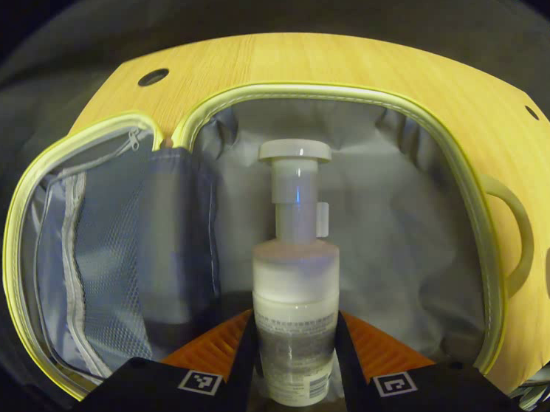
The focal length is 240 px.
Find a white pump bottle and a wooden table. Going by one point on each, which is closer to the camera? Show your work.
White pump bottle: at (296, 297), depth ~ 10.0 cm
Wooden table: at (342, 60), depth ~ 28.5 cm
Depths: 10.0 < 28.5
Answer: white pump bottle
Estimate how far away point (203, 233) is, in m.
0.150
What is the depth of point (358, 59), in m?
0.290
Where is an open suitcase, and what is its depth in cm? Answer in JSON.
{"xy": [494, 260], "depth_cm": 11.3}
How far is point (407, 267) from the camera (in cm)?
17.0
